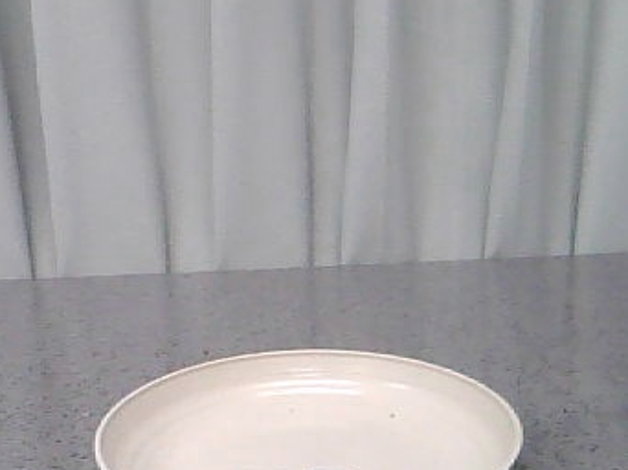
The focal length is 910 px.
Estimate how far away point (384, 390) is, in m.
0.503
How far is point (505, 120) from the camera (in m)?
0.796
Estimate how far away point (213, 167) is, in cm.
79.1
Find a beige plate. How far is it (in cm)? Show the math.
Location: (428, 443)
Opposite edges: (96, 450), (520, 446)
Apparent size = √((520 − 96)² + (450 − 446)²) = 424 px
True size ≈ 19.0 cm
Depth = focal length × true size / apparent size = 910 × 19.0 / 424 = 40.8 cm
